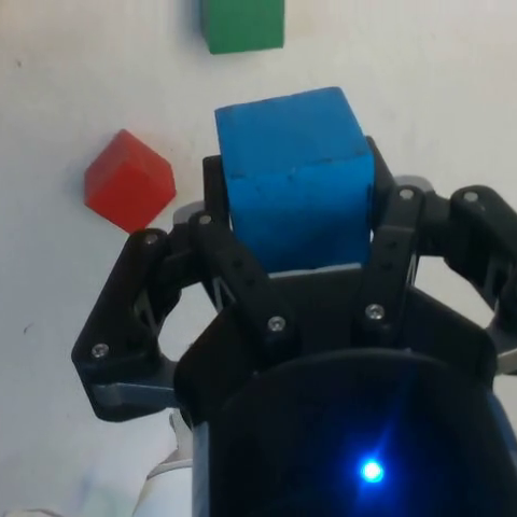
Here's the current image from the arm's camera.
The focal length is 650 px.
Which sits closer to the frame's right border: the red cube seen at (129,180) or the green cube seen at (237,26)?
the green cube
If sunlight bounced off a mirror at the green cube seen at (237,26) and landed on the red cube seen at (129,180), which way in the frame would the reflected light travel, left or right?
left
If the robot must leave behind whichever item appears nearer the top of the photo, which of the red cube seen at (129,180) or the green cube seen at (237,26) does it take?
the red cube
